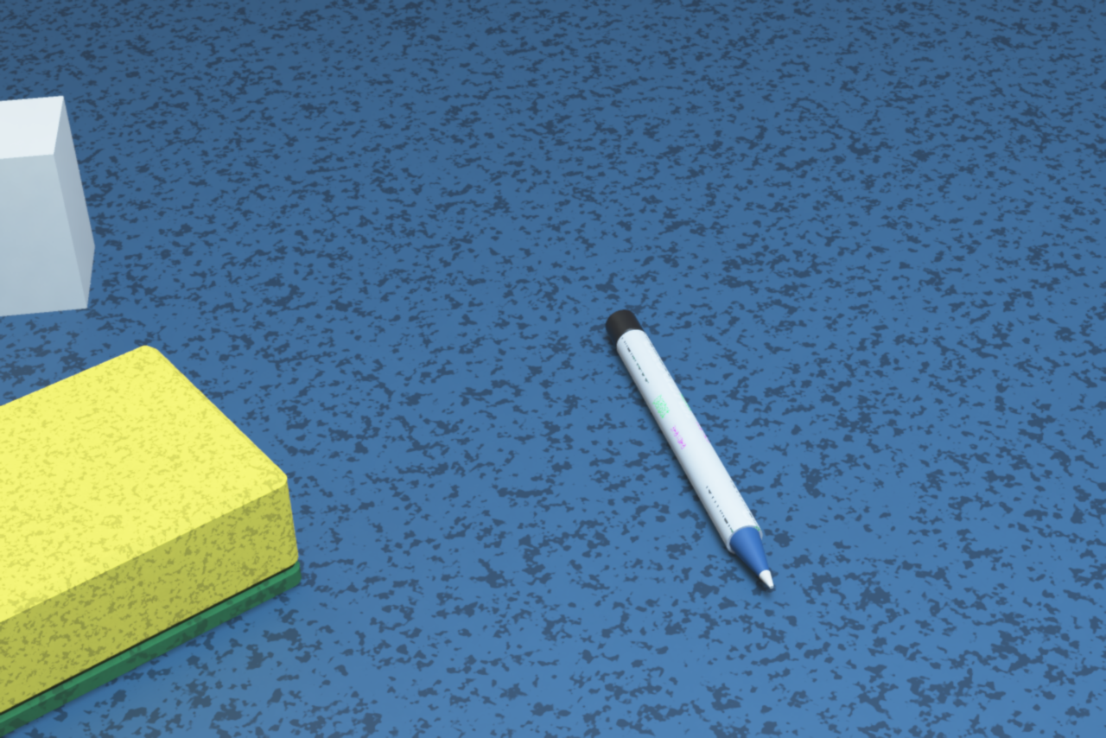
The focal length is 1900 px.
> If I'm looking through this camera, how far away is the pen at (689, 442)? (Unit: inches) Answer in JSON.
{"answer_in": 19.1}
> How far are the pen at (689, 442) and pixel (263, 555) from each other? (Unit: inches) Answer in JSON.
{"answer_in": 4.4}
> Of the two, pixel (852, 403) and pixel (934, 55), which one is farther back? Answer in JSON.
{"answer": "pixel (934, 55)"}
